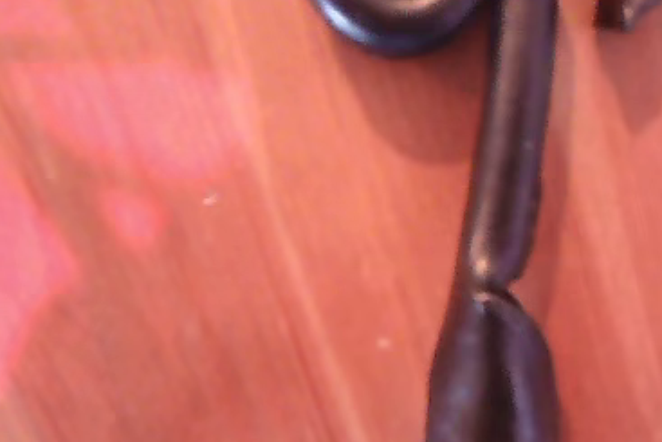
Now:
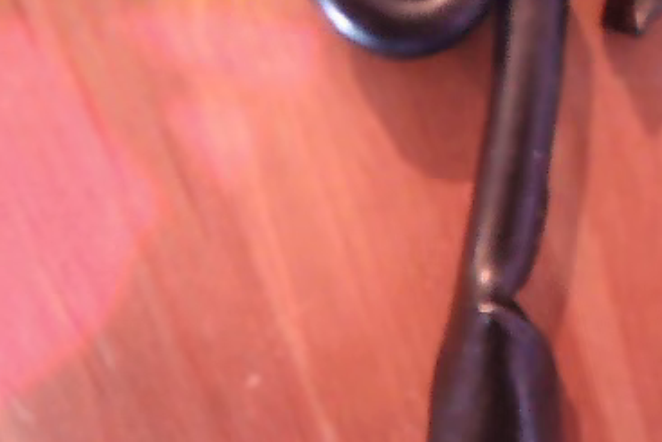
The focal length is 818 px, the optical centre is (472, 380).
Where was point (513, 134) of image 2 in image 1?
moved
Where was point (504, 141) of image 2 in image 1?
moved
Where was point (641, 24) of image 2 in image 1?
moved
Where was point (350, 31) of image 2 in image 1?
moved
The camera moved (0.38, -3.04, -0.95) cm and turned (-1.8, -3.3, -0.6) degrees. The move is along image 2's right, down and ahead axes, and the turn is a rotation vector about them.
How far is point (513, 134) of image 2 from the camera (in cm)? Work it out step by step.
In image 1: it moved, so can't triangulate
Estimated depth ≈ 10.6 cm
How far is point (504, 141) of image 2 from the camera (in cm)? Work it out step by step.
In image 1: it moved, so can't triangulate
Estimated depth ≈ 10.7 cm
